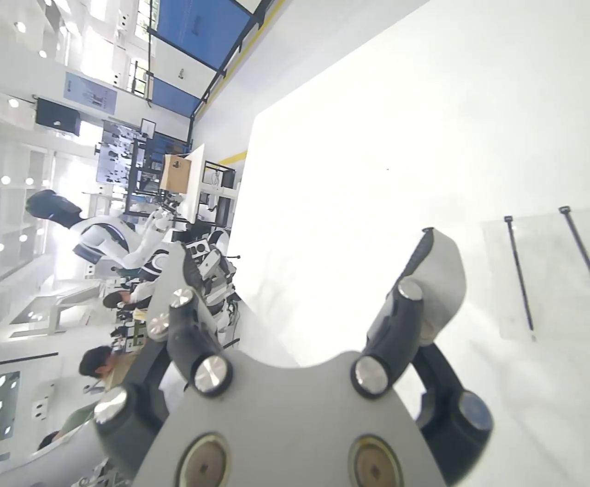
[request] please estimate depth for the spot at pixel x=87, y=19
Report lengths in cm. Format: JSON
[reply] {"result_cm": 334.9}
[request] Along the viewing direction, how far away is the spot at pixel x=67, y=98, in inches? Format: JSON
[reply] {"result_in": 130.2}
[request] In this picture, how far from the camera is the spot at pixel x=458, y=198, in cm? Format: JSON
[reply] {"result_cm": 22.6}
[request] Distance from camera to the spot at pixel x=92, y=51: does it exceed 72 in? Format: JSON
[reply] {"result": true}
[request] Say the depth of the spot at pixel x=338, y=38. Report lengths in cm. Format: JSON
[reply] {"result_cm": 144.3}
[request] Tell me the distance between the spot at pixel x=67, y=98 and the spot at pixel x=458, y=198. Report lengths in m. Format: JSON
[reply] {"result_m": 5.520}
